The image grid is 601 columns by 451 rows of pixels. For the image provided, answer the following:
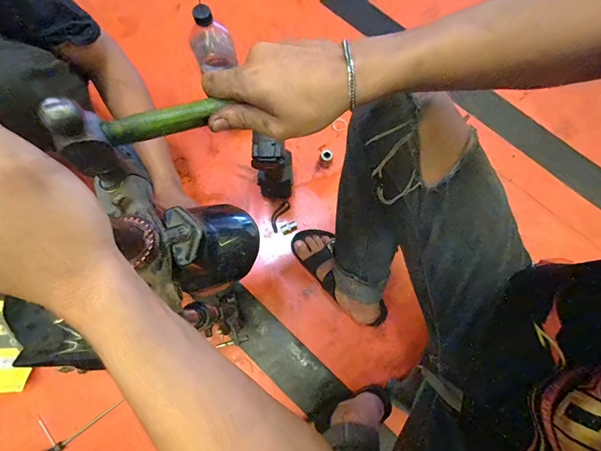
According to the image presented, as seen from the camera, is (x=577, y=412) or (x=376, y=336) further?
(x=376, y=336)

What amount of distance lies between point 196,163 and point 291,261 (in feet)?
1.19

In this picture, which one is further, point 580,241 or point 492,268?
point 580,241

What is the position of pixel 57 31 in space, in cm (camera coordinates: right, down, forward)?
(-34.8, -27.8, 44.3)

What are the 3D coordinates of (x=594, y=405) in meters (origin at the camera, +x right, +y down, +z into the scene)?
(0.185, 0.113, 0.195)

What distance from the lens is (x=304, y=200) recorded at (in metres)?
0.82

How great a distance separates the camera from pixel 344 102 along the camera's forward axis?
0.814 feet

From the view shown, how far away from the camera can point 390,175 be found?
1.316 ft

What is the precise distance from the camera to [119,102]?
518 millimetres

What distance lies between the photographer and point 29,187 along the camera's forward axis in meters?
0.13

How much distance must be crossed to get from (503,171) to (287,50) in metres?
0.79

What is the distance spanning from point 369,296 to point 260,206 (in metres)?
0.36

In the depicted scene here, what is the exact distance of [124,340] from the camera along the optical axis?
0.512 ft

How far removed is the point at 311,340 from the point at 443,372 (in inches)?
13.22

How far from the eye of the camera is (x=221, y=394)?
0.18 meters

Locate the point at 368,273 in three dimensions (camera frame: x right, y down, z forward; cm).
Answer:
(12.5, 8.8, 57.2)

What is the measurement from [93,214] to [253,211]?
0.64m

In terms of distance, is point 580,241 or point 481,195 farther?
point 580,241

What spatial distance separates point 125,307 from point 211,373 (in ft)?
0.20

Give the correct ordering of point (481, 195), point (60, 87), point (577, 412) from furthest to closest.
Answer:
1. point (60, 87)
2. point (481, 195)
3. point (577, 412)

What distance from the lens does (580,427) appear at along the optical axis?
19.8 centimetres

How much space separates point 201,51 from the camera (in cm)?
61.7

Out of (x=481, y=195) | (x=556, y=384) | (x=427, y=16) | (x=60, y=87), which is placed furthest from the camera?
(x=427, y=16)
